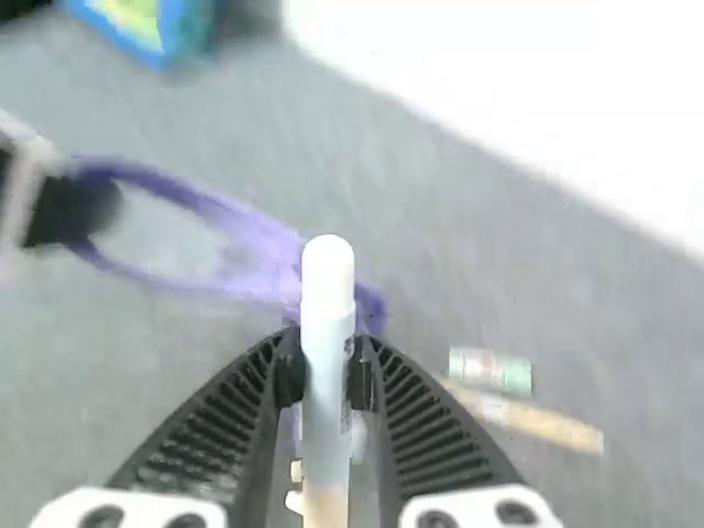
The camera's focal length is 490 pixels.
Question: Tell me the distance between the spot at column 151, row 28 and the yellow pencil seen at column 538, row 422. I need it in cm.
Answer: 56.2 cm

Question: I'd like the distance from the camera to the white pen seen at column 326, row 298. I need it in cm.
Answer: 11.9 cm

Question: I'd like to know the distance between the white pen seen at column 326, row 298 and the blue-green box seen at column 144, row 21. I need it in cm.
Answer: 57.7 cm

Question: In this image, which is closer: the spot at column 151, row 28 or the yellow pencil seen at column 538, row 422?
Answer: The yellow pencil seen at column 538, row 422

